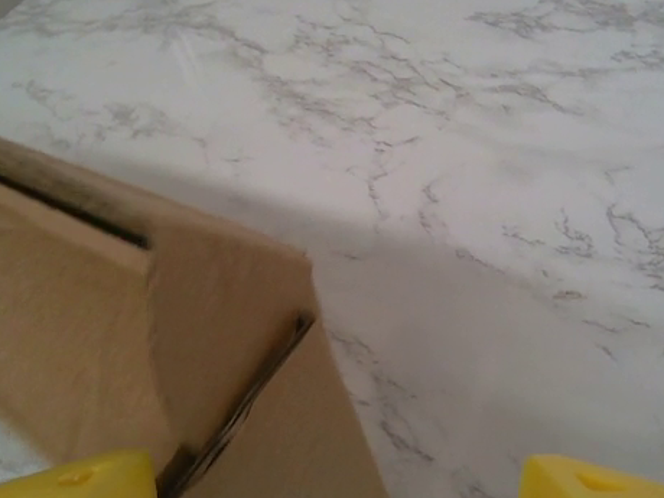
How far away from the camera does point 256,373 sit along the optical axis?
0.356 feet

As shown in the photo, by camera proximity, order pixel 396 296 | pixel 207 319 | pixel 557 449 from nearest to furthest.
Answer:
pixel 207 319 → pixel 557 449 → pixel 396 296

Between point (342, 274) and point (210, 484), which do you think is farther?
point (342, 274)

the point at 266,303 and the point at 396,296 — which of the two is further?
the point at 396,296

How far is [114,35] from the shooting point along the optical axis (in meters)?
0.571

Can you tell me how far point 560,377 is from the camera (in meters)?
0.255

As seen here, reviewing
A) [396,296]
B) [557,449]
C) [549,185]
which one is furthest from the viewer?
[549,185]

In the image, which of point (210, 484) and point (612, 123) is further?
point (612, 123)

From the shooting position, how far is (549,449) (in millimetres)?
237

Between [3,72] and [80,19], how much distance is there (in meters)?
0.099

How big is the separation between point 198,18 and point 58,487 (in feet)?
1.797

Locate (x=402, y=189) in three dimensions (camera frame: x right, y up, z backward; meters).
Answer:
(0.043, 0.036, -0.349)

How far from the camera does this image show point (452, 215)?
327 mm

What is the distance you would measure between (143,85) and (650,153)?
1.307ft

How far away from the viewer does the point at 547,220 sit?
1.016 ft

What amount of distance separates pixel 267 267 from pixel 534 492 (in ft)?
0.189

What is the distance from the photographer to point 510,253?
0.992 feet

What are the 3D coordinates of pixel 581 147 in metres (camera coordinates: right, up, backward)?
(0.147, 0.060, -0.335)

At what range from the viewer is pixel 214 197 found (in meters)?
0.386

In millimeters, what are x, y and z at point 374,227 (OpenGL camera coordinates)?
(25, 13, -336)

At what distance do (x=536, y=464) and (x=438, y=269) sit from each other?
0.733ft

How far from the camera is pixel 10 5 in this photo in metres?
0.724

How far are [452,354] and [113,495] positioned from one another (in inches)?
8.52
